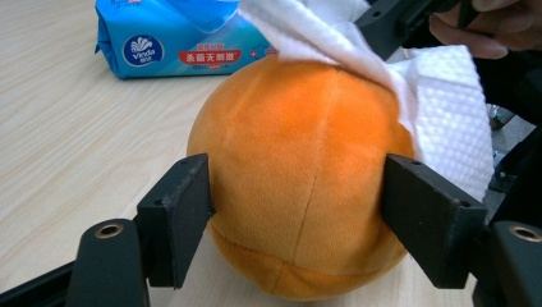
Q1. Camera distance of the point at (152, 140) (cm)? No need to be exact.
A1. 22 centimetres

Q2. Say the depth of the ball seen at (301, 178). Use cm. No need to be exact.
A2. 10 centimetres

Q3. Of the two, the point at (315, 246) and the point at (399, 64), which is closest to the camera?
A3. The point at (315, 246)

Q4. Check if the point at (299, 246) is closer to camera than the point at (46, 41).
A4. Yes

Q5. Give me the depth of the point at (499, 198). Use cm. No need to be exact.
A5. 109 centimetres

